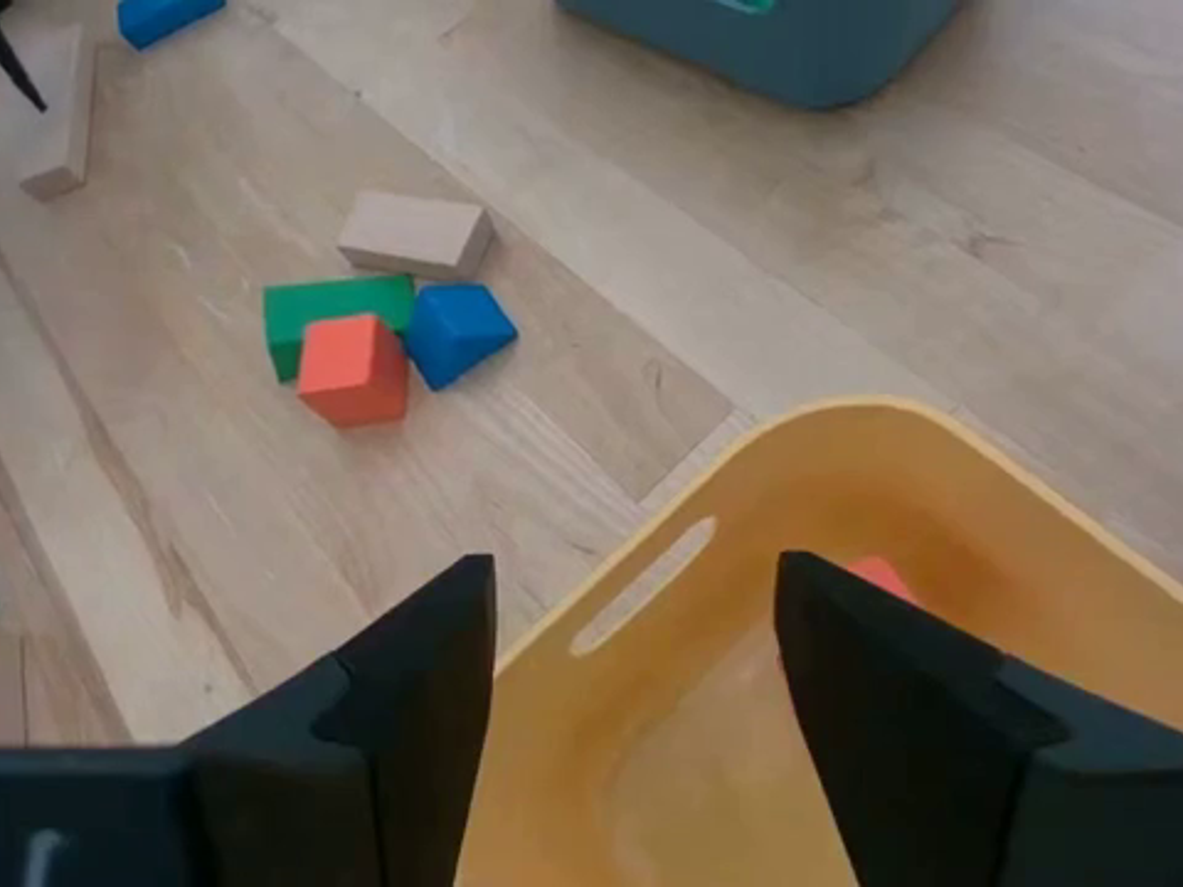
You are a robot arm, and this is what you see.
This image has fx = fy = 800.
is the red block at [351, 383] more than 2 cm across
Answer: yep
which way does the red block at [351, 383] need to move to get to the yellow bin at [646, 789]? left or right?
Answer: right
Which horizontal direction in the frame leads the yellow bin at [646, 789] to the blue block at [462, 331]?
Answer: left
